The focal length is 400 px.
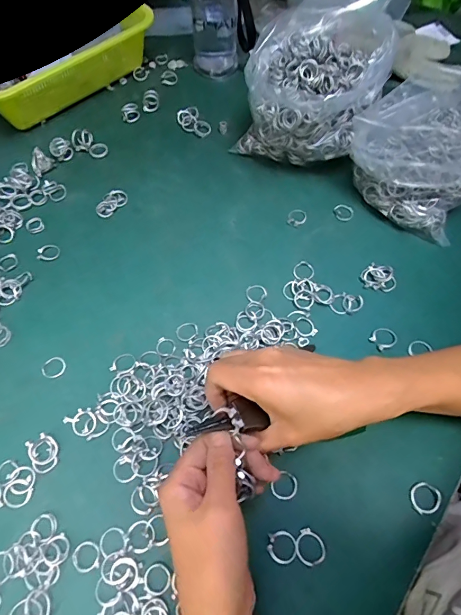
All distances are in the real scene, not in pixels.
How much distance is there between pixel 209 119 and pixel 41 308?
1.086ft

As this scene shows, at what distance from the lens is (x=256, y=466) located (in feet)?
0.888

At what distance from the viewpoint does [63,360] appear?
15.09 inches

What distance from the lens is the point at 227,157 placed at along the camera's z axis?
50.7 cm

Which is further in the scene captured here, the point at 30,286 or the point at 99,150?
the point at 99,150

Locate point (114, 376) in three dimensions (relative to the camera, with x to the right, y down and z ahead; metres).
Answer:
(-0.109, 0.064, 0.372)

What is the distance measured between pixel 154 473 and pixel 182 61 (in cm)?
57.7

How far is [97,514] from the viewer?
32.3 cm

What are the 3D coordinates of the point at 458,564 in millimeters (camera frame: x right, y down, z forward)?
(148, 167, 264)

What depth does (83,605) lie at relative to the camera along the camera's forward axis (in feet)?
0.962

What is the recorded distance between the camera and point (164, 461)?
33.7 centimetres

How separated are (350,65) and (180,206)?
0.782ft

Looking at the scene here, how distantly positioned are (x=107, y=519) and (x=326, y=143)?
16.94 inches

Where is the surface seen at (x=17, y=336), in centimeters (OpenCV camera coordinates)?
(-21.3, 2.9, 39.3)

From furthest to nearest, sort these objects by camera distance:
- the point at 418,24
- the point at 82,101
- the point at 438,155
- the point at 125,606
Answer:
the point at 418,24
the point at 82,101
the point at 438,155
the point at 125,606

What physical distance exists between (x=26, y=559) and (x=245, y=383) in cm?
22.2

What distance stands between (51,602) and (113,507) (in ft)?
0.239

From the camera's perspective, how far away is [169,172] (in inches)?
19.60

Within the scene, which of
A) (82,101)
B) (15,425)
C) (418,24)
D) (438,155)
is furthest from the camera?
(418,24)

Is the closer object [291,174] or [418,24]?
[291,174]

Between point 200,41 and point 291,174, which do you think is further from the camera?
point 200,41

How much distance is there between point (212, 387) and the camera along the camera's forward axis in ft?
0.946

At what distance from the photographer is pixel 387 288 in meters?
0.416
